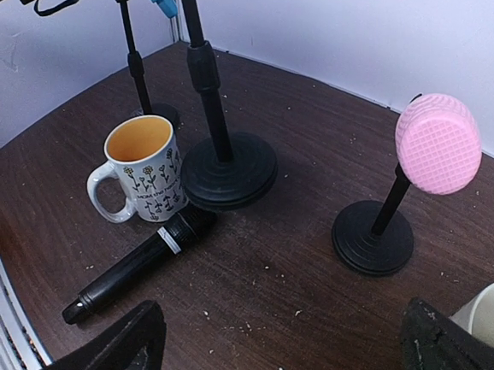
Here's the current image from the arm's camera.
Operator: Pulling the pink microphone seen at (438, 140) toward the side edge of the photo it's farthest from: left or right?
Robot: left
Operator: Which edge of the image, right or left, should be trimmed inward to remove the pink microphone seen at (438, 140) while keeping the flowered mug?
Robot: right
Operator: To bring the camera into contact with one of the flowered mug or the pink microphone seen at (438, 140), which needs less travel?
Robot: the pink microphone
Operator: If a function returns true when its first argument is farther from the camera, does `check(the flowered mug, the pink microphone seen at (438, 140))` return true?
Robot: yes
